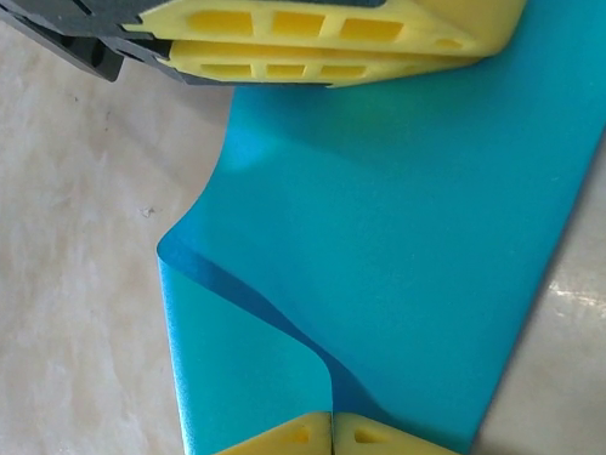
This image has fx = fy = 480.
the spot at (171, 363) observed depth	14 cm
the spot at (40, 369) / the spot at (449, 41) distance	20 cm
point-to-point distance the spot at (171, 363)–the spot at (564, 380)	11 cm
the spot at (40, 369) depth	20 cm
nearest pick (the spot at (564, 380), the spot at (164, 109))	the spot at (564, 380)
the spot at (571, 397) z-depth	7 cm
the spot at (284, 117) camera depth	13 cm
